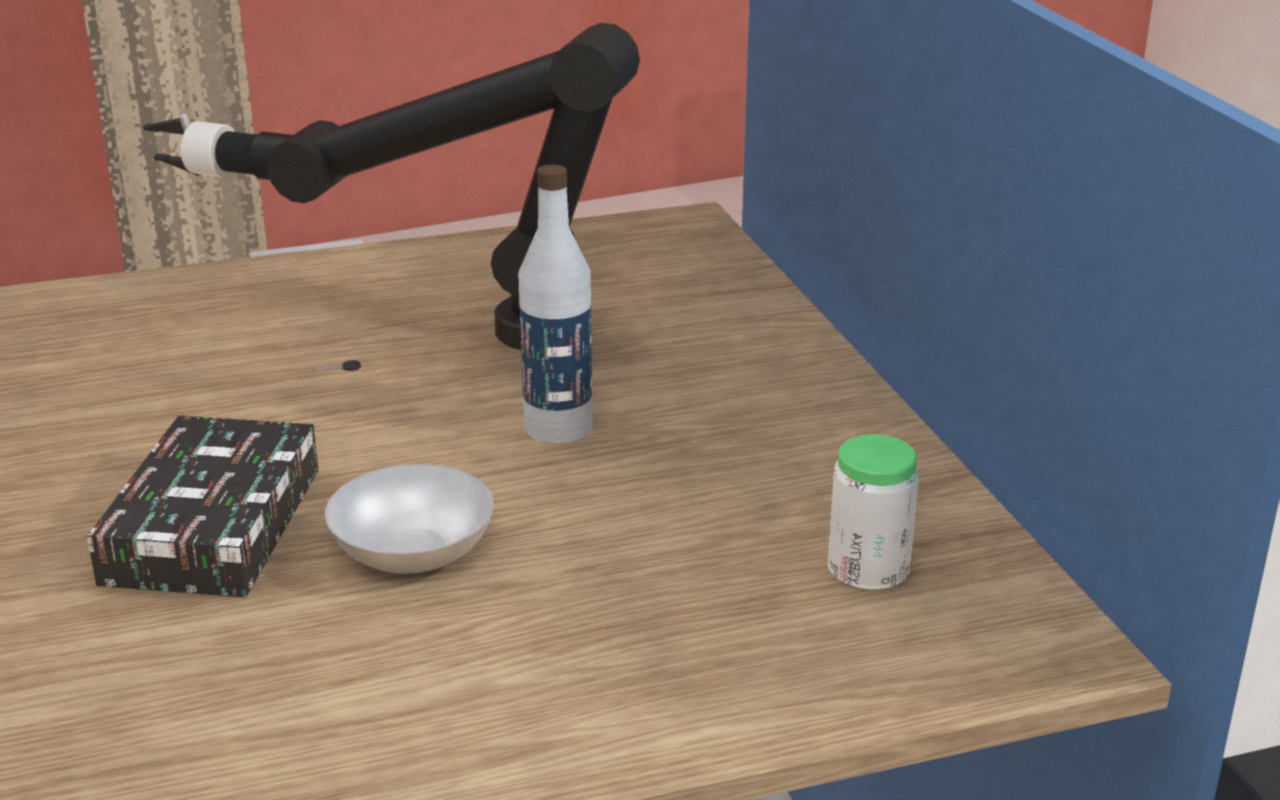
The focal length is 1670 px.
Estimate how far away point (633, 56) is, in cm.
187.3
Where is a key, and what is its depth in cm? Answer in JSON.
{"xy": [344, 365], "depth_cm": 197.5}
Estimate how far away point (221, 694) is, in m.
1.44
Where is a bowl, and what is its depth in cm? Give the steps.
Location: (409, 516)
Opposite edges: (325, 518), (490, 518)
Span in pixels = 490 - 325 = 165 px
True span ≈ 15.9 cm
Distance from the camera = focal length * true span / span in pixels = 1670 * 15.9 / 165 = 160.9 cm
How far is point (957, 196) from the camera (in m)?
1.81
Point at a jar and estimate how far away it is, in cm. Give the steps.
Location: (873, 512)
Opposite edges: (867, 589), (879, 435)
Span in pixels = sqrt((879 - 867)^2 + (589 - 435)^2) = 154 px
True span ≈ 14.5 cm
Distance from the camera = focal length * true span / span in pixels = 1670 * 14.5 / 154 = 157.2 cm
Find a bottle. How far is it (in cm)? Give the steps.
Location: (555, 322)
Opposite edges: (553, 165), (557, 442)
Span in pixels = sqrt((557 - 553)^2 + (442 - 165)^2) = 277 px
True span ≈ 30.7 cm
Distance from the camera = focal length * true span / span in pixels = 1670 * 30.7 / 277 = 185.1 cm
